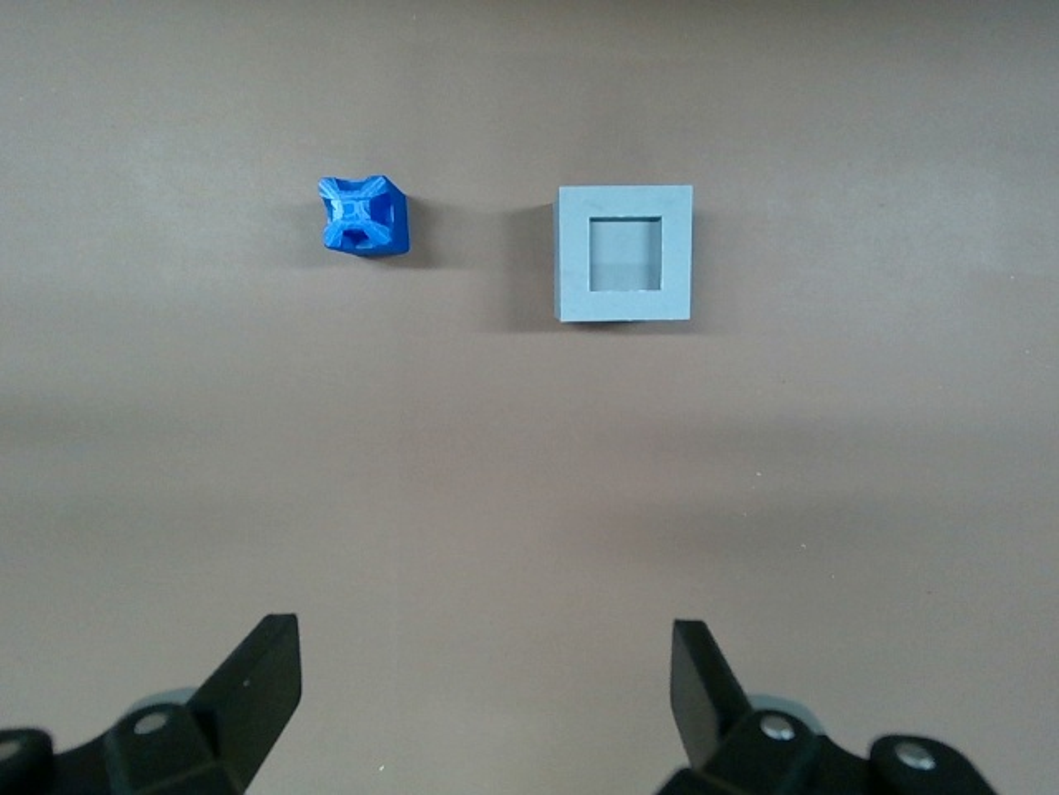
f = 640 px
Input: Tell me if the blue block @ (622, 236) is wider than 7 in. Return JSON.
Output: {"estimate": false}
